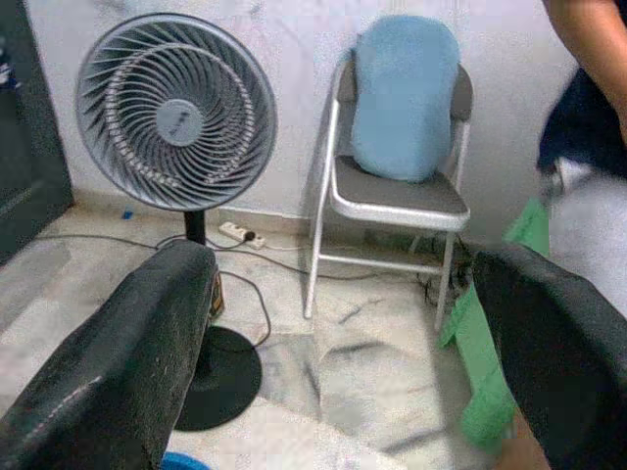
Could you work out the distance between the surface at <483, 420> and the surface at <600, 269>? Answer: 47.4 cm.
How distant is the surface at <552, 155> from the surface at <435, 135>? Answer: 42.3 cm.
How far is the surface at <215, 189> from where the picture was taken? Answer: 56.9 cm.
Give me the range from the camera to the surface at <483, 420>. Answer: 86.2 cm.
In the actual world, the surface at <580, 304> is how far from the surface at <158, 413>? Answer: 7.6 cm.
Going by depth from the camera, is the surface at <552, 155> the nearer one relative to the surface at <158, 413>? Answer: No.
